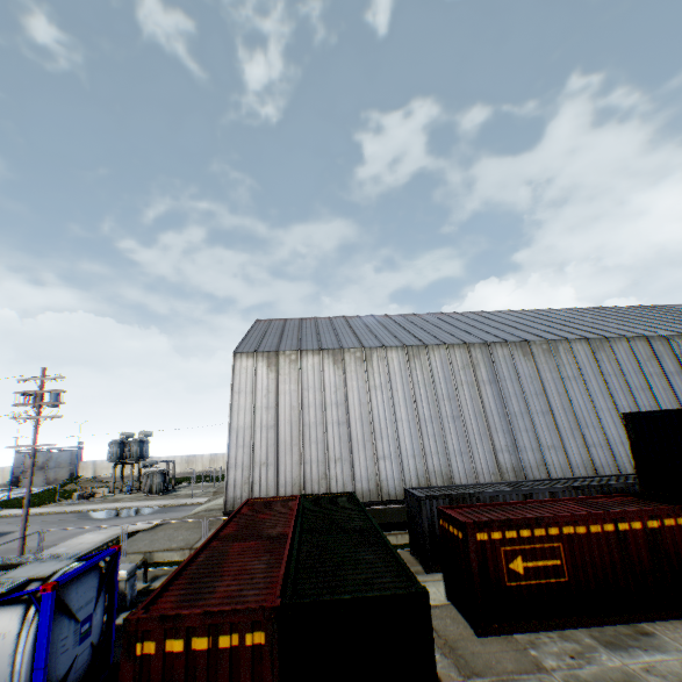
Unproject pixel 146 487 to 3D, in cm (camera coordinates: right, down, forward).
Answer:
(-2216, 1679, 4160)

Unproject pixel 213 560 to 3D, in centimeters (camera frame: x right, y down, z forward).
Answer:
(-323, 555, 922)

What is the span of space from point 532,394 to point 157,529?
2573cm

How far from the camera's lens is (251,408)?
22889mm

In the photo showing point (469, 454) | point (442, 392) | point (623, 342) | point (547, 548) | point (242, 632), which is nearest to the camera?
point (242, 632)

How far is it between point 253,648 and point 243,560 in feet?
10.0

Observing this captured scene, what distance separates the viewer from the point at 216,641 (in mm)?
6141

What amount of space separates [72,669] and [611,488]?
66.3ft

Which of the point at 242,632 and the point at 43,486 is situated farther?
the point at 43,486

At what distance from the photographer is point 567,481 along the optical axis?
18.7 meters

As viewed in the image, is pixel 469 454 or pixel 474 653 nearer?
pixel 474 653

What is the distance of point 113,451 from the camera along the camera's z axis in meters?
45.5

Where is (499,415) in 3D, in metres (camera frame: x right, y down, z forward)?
(9.94, 4.76, 23.71)

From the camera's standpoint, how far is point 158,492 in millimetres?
41725

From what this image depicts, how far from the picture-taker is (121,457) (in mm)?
46306

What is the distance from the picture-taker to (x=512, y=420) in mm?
23617

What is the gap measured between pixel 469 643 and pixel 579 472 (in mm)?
16050

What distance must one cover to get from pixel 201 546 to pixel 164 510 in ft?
93.7

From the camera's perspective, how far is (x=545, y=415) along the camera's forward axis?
2390 cm

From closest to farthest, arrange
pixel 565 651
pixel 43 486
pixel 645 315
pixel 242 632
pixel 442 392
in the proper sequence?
pixel 242 632 → pixel 565 651 → pixel 442 392 → pixel 645 315 → pixel 43 486

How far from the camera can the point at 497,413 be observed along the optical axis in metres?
23.8

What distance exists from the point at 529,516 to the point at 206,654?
977 cm

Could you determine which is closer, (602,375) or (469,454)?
(469,454)
